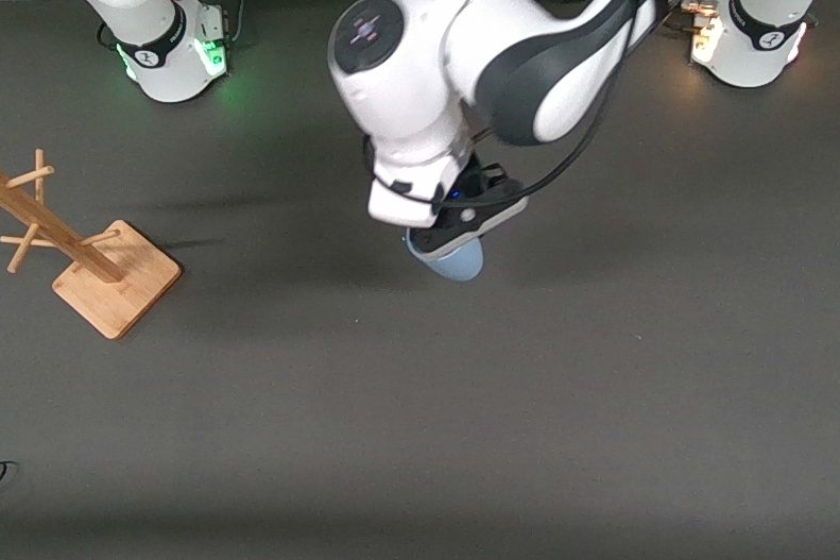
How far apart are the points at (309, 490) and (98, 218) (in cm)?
60.2
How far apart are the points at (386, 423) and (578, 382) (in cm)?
29.9
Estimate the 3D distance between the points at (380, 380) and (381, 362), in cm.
2.9
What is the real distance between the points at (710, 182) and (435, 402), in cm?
59.0
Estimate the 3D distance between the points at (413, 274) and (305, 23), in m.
0.56
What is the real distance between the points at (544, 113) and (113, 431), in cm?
85.2
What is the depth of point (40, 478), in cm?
103.4
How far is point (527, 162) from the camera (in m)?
1.19
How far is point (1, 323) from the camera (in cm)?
112.8
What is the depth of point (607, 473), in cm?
100.7
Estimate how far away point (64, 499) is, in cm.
102.0
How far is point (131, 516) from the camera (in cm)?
100.6
